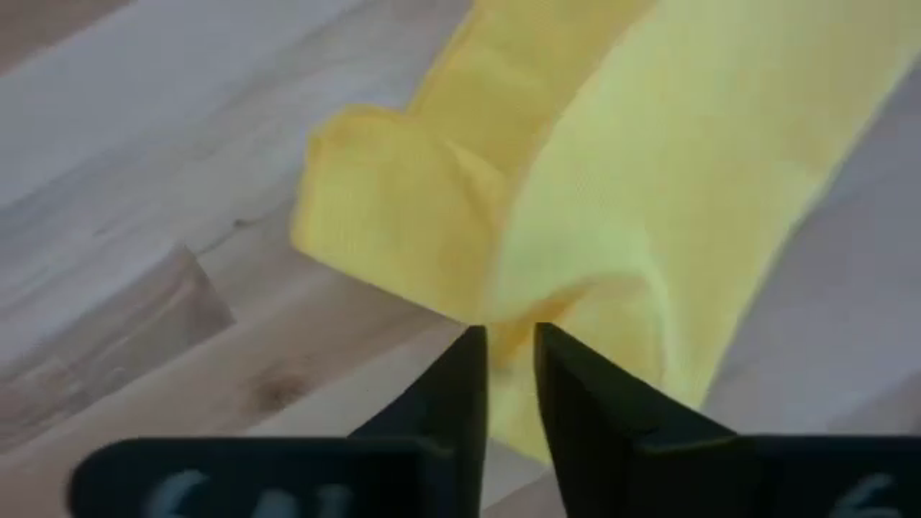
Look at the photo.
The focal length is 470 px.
- end effector approach distance the yellow towel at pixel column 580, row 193: 8.5 centimeters
- the yellow towel side-to-side offset relative to the gripper: Right by 3.5 centimeters
- the yellow towel vertical alignment error from the gripper's centerline, hand camera: Up by 1.9 centimeters
